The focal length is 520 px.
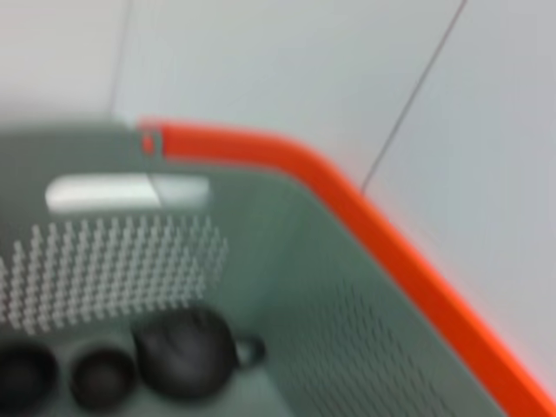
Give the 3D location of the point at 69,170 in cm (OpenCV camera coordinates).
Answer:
(-12.8, -2.4, 31.7)

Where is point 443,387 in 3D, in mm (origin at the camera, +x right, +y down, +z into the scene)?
(95, 104, 315)

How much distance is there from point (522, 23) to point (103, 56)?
0.503 metres

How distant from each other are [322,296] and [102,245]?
0.532 feet

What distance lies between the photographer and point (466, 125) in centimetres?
30.9

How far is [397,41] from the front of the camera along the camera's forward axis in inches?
13.44

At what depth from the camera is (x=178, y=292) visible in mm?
435

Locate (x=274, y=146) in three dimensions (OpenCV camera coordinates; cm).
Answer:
(-0.7, -4.7, 37.9)

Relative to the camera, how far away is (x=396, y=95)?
346 millimetres

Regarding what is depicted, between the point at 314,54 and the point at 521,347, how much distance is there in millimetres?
247

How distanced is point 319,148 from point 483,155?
13.5cm

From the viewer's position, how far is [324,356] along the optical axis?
39.6 centimetres

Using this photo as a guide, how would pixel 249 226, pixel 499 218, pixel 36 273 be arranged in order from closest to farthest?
pixel 499 218, pixel 36 273, pixel 249 226

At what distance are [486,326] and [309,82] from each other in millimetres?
217

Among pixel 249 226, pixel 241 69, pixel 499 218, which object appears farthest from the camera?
pixel 241 69

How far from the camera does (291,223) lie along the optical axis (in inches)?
15.98

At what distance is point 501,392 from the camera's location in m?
0.287

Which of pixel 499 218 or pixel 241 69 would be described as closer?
pixel 499 218

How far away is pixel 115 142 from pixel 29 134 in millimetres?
49

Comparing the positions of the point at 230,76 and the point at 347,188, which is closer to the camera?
the point at 347,188

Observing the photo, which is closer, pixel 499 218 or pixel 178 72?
pixel 499 218

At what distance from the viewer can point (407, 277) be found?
330 millimetres

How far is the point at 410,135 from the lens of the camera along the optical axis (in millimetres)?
340
